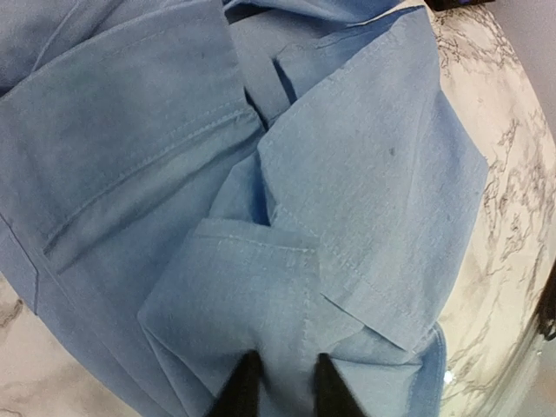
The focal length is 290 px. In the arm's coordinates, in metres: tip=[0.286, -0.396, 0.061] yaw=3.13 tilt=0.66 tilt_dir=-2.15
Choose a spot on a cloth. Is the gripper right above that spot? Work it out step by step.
Cloth: pixel (132, 255)
Going straight down, the gripper lands at: (286, 366)
Offset right in the picture ≈ -0.053 m
Offset up in the picture ≈ 0.039 m
Picture right, in the arm's axes = (cos(yaw), sin(yaw)) = (cos(3.13), sin(3.13)) = (-1.000, 0.012)
Picture up, in the arm's axes = (-sin(yaw), cos(yaw)) = (-0.012, -1.000)
Move = offset right · picture right + offset up · picture up = -0.053 · (-1.000, 0.012) + 0.039 · (-0.012, -1.000) = (0.053, -0.040) m
New position = tip + move = (0.286, -0.396) + (0.053, -0.040) = (0.339, -0.436) m
Length of the move = √(0.053² + (-0.040)²) = 0.066 m
Lined up (within 0.02 m)? 0.066 ≥ 0.02, so no
